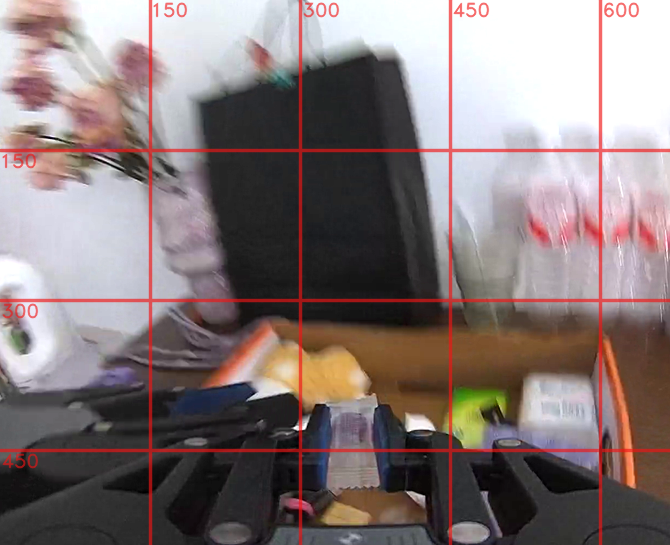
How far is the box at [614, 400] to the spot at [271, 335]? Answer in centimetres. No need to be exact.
32
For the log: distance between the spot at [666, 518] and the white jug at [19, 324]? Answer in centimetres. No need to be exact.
59
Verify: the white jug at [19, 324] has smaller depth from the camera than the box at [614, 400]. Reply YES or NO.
NO
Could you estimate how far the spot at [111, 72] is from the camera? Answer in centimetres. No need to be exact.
39
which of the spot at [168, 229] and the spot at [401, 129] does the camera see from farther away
spot at [168, 229]
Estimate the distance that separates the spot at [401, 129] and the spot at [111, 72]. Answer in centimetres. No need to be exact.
35
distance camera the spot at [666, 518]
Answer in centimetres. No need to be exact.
4
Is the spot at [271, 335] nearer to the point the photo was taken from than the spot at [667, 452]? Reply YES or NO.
NO
